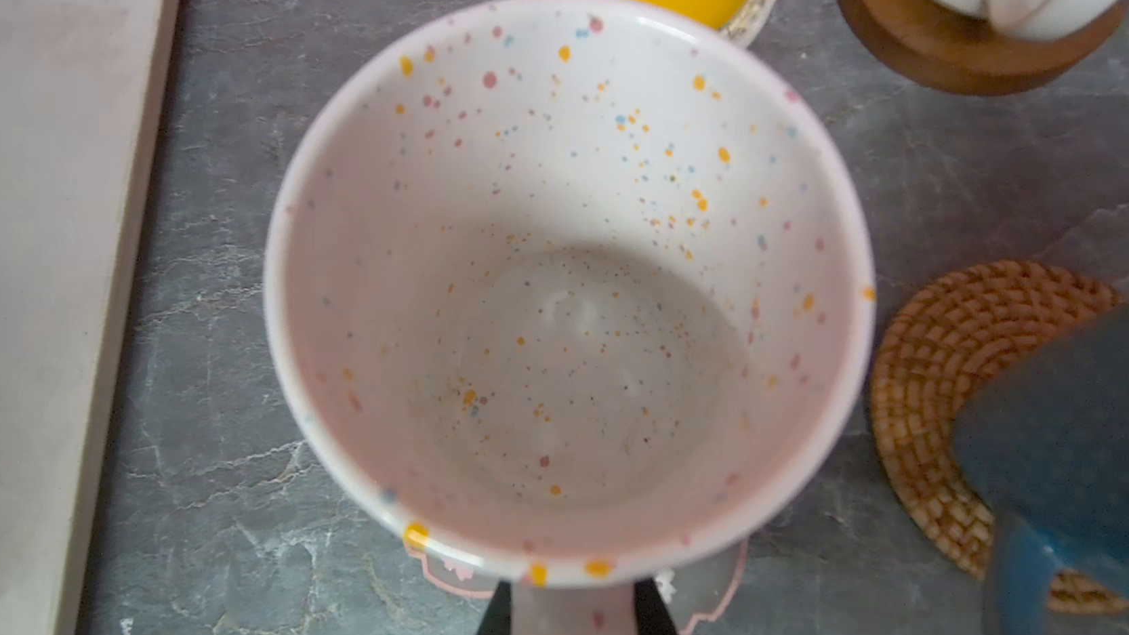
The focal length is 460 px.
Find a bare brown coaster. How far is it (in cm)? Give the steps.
Pixel: (993, 310)
Endpoints: (906, 509), (1030, 262)
Size in pixels = √((1030 - 906)² + (509 - 262)²) = 276 px
Physical size ≈ 9.6 cm
Depth = focal length · physical size / size in pixels = 460 · 9.6 / 276 = 16.0 cm
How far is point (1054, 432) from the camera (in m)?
0.108
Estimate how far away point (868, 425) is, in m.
0.159
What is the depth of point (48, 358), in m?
0.180
